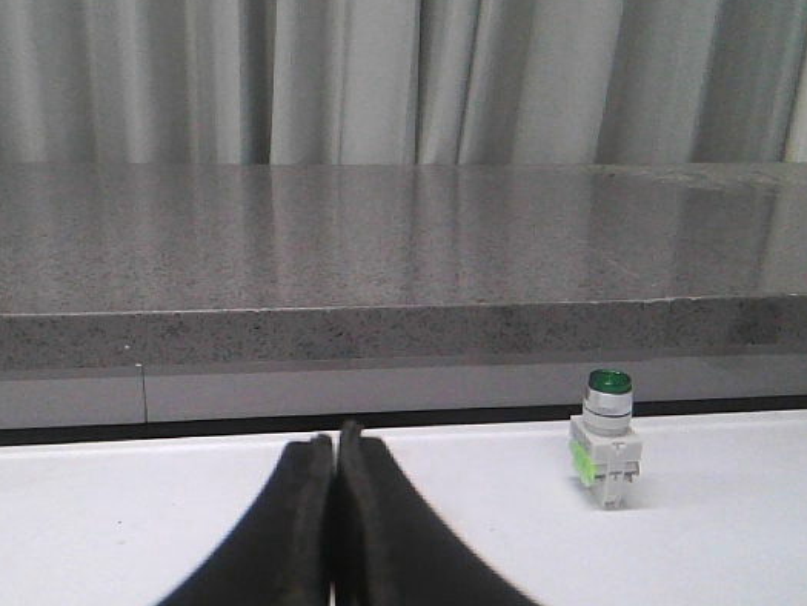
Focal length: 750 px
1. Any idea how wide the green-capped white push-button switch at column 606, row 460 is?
4.0 centimetres
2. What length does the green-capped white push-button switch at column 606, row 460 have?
8.4 centimetres
